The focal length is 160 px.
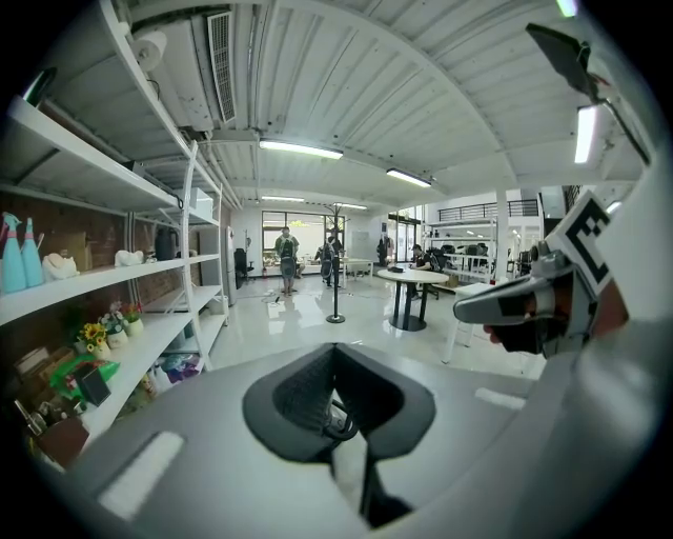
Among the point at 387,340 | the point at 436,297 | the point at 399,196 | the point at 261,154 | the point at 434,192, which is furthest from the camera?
the point at 399,196

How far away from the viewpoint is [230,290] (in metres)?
2.68

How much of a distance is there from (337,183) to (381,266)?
3.28 meters

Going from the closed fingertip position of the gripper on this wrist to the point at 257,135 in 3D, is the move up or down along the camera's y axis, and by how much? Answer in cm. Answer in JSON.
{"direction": "up", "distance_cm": 167.7}

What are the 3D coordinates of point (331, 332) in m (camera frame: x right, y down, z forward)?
(-0.043, 0.820, 1.986)

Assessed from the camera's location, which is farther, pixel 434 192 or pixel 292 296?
pixel 434 192

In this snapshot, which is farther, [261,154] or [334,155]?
[261,154]

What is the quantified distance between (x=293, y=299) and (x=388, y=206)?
449.5cm

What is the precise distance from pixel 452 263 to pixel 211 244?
5.69m

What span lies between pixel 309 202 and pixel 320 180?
5.655 ft

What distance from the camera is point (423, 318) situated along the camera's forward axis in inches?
85.47

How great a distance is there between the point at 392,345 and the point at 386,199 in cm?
486.3

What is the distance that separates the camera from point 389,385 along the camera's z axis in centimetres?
5.9

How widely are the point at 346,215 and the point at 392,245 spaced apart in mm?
1999

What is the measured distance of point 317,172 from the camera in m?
3.39

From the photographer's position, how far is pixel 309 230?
5743 mm

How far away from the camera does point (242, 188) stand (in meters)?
4.04

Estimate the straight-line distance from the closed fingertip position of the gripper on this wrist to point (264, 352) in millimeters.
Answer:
1780

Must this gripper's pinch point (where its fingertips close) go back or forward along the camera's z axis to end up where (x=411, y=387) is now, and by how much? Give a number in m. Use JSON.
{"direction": "back", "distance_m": 0.055}

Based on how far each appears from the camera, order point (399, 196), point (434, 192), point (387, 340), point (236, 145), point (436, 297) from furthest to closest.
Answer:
point (399, 196)
point (434, 192)
point (436, 297)
point (236, 145)
point (387, 340)

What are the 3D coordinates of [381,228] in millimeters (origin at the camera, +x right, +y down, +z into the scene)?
(1715, -1502, 5673)

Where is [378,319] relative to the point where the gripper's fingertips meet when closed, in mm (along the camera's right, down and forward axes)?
(663, 731, 2259)

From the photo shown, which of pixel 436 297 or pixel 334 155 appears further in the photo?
pixel 436 297

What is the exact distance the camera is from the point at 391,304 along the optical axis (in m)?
2.98

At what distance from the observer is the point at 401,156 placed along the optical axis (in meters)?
2.56

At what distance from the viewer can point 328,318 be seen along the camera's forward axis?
7.833 ft

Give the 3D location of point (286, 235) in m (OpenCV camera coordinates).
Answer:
(-1.063, -0.747, 3.356)
